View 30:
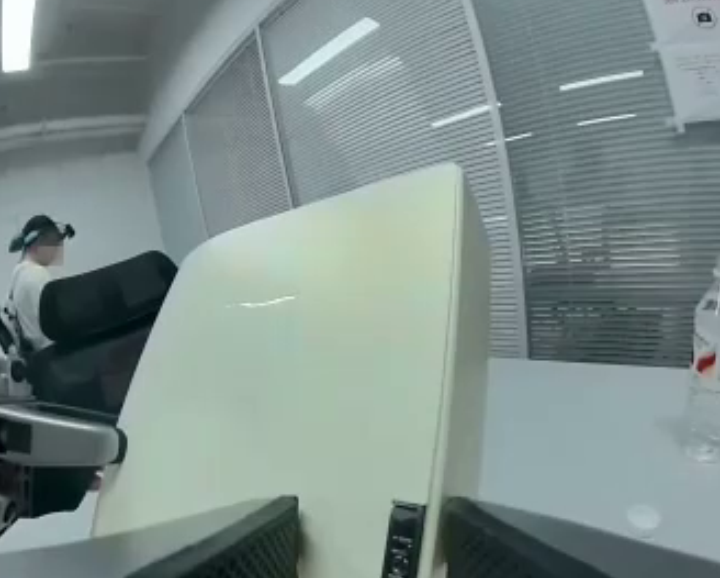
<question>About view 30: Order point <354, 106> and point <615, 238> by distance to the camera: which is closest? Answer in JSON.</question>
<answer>{"value": "point <615, 238>"}</answer>
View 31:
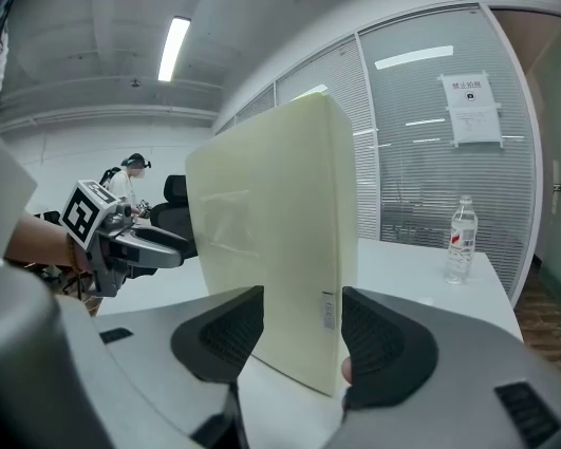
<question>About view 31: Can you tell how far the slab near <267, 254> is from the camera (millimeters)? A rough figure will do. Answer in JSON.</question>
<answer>{"value_mm": 134}</answer>
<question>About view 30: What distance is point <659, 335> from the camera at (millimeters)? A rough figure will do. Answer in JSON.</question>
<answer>{"value_mm": 796}</answer>
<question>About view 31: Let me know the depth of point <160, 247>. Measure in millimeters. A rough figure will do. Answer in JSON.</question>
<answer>{"value_mm": 202}</answer>
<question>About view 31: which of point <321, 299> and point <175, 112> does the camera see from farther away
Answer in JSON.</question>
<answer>{"value": "point <175, 112>"}</answer>
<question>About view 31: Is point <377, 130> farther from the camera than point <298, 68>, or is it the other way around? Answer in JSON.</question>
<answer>{"value": "point <298, 68>"}</answer>
